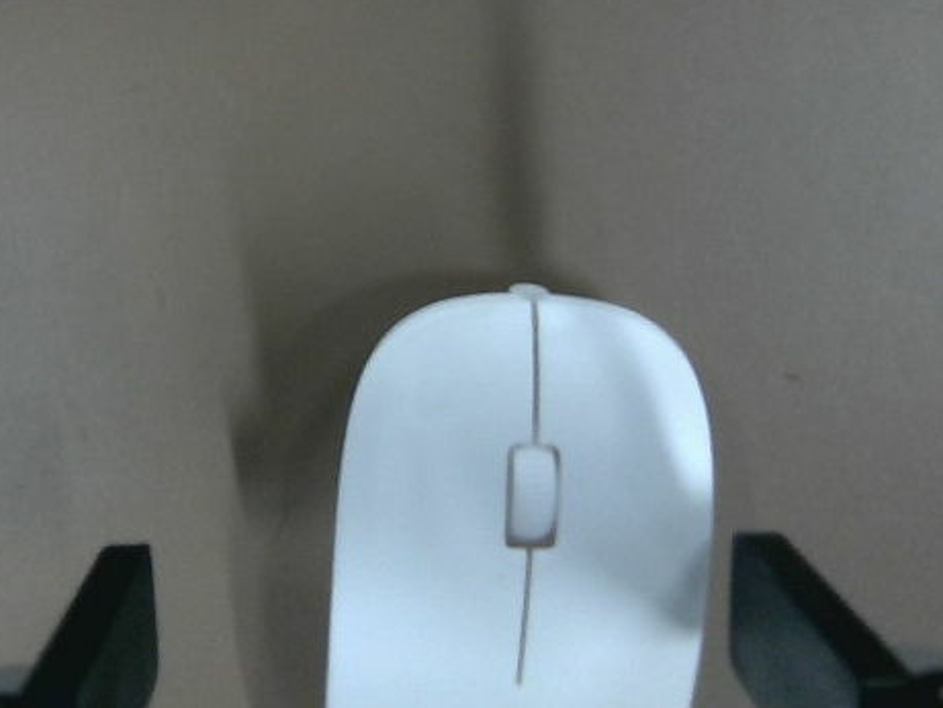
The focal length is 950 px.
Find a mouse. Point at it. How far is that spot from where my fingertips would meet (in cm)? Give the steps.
Where the fingertips would meet: at (436, 559), depth ≈ 16.0 cm
Mouse: at (522, 508), depth ≈ 15.5 cm
Ahead = object depth − fingertip depth = 15.5 − 16.0 = -0.5 cm
Right of the fingertips ≈ 1.4 cm
Down from the fingertips ≈ -1.0 cm
Straight-line distance = √(ahead² + right² + down²) = √((-0.5)² + 1.4² + (-1.0)²) = 1.8 cm
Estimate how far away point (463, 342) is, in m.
0.149
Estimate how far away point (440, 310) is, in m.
0.149
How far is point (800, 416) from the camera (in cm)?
16.3
